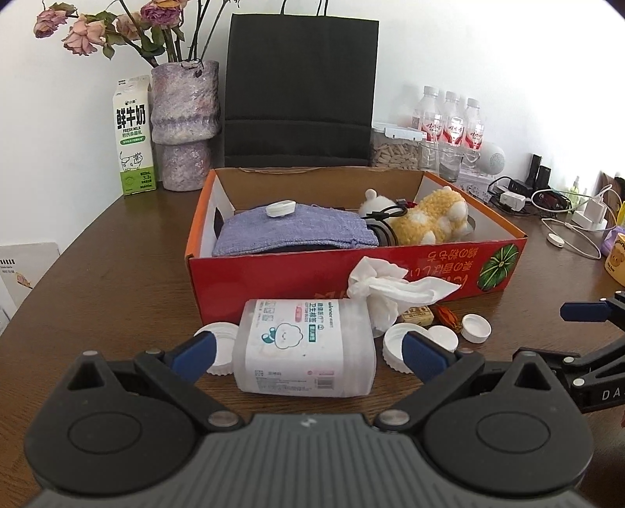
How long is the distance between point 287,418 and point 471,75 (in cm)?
77.1

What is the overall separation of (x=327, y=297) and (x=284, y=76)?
1.289 ft

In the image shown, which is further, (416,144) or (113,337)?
(416,144)

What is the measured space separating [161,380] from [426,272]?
0.215 metres

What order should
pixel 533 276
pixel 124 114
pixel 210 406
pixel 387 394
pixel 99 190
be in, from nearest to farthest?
pixel 210 406, pixel 387 394, pixel 533 276, pixel 124 114, pixel 99 190

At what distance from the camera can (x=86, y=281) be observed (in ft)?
0.859

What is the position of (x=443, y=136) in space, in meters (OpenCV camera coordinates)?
(0.291, -0.274, 0.548)

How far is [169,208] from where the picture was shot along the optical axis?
43.1 cm

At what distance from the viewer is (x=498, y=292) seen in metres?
0.286

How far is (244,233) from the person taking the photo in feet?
0.825

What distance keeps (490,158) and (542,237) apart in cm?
23.6

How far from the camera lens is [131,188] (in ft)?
1.596

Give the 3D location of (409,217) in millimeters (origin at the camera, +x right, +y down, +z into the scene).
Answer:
(105, -47, 293)

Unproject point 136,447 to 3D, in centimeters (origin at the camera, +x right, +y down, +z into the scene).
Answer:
(-3.5, 3.8, 4.3)

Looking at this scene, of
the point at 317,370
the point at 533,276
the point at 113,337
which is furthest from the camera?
the point at 533,276

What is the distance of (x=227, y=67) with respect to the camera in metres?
0.391

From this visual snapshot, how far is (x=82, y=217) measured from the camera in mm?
592

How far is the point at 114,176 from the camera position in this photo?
55.6cm

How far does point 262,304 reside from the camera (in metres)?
0.193

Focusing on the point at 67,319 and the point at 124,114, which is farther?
the point at 124,114

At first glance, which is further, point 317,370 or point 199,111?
point 199,111

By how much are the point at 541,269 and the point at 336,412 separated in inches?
14.93

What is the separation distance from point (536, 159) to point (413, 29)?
0.508 meters
